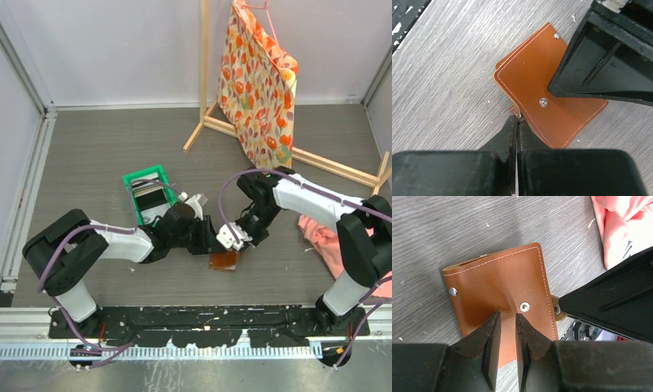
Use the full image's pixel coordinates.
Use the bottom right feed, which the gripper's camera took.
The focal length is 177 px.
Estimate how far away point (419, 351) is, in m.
0.033
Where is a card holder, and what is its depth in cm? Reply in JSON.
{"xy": [500, 286], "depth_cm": 13.7}
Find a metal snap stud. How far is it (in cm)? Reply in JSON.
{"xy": [524, 306], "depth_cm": 15.3}
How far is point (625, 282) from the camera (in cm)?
12.5
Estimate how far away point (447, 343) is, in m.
0.139
